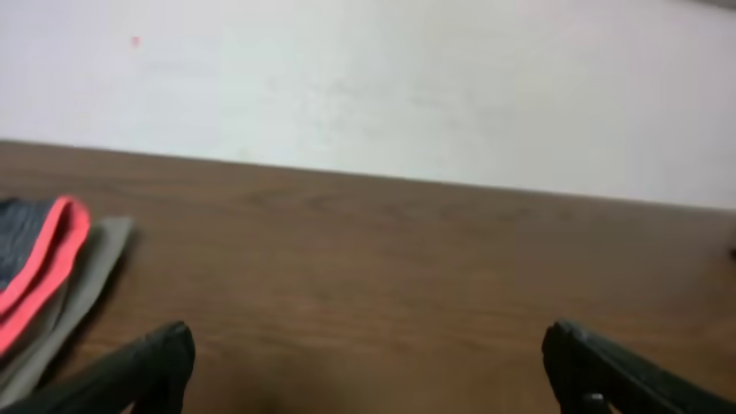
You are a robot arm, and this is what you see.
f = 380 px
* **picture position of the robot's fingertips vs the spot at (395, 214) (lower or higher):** Lower.
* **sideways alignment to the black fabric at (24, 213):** Left 27.8 centimeters.
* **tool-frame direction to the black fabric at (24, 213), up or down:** Down.
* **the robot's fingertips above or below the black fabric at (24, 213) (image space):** Below.
